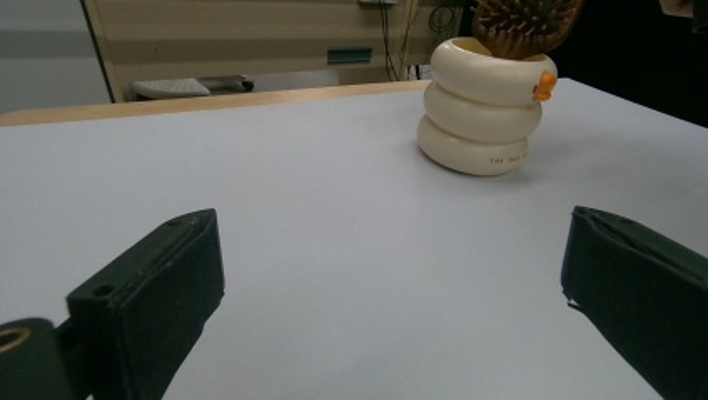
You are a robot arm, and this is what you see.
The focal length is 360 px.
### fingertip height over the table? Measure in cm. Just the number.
8.8

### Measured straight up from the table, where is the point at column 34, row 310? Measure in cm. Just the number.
0.0

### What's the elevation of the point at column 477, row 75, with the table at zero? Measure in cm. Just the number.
8.6

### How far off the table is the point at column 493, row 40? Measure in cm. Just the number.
10.6

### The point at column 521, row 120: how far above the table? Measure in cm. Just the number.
5.6

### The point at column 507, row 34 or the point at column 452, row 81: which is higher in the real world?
point at column 507, row 34

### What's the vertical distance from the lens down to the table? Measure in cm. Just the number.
15.8

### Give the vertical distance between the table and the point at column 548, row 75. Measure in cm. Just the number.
9.2

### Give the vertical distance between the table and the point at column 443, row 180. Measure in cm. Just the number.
0.0

